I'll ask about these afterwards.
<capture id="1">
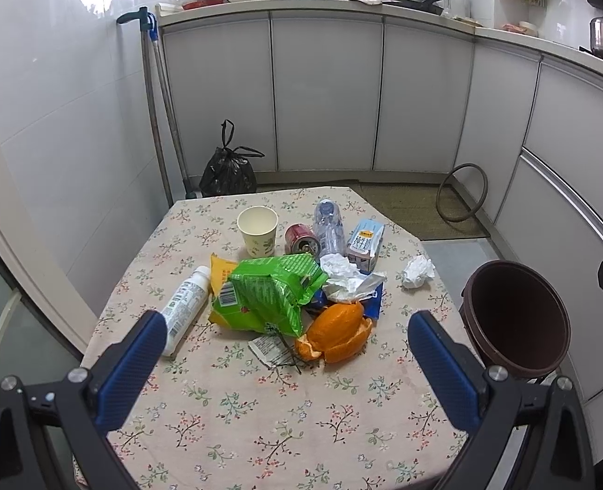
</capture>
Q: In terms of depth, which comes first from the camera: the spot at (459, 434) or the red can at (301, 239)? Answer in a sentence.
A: Comparing the spot at (459, 434) with the red can at (301, 239), the nearer to the camera is the spot at (459, 434).
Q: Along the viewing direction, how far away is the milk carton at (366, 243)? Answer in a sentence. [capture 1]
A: The milk carton at (366, 243) lies at roughly 52.5 centimetres from the camera.
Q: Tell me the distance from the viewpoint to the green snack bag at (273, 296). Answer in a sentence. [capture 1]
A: The camera depth at the green snack bag at (273, 296) is 35.9 centimetres.
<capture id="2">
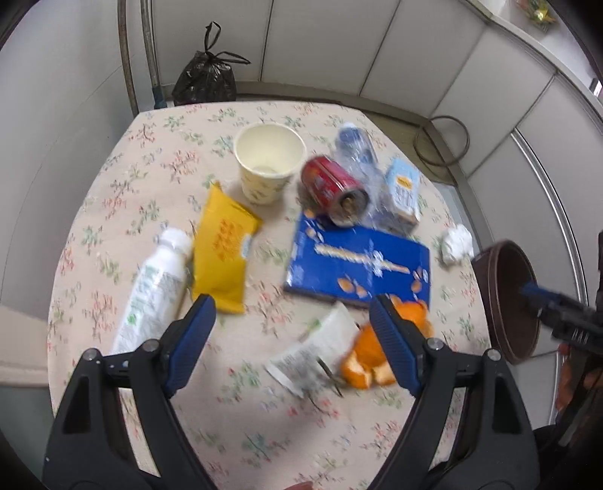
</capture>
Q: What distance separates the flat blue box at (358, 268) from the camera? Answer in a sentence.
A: The flat blue box at (358, 268) sits 23.7 centimetres from the camera.
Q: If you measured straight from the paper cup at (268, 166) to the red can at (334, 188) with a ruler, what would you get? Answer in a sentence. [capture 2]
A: Between the paper cup at (268, 166) and the red can at (334, 188), the distance is 7.7 centimetres.
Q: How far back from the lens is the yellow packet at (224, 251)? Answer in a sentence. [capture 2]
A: The depth of the yellow packet at (224, 251) is 19.9 centimetres.
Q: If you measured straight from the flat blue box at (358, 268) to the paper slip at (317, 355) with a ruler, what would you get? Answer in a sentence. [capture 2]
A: The distance from the flat blue box at (358, 268) to the paper slip at (317, 355) is 9.9 centimetres.
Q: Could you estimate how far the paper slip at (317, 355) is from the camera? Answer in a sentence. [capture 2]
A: The paper slip at (317, 355) lies at roughly 20.7 centimetres from the camera.
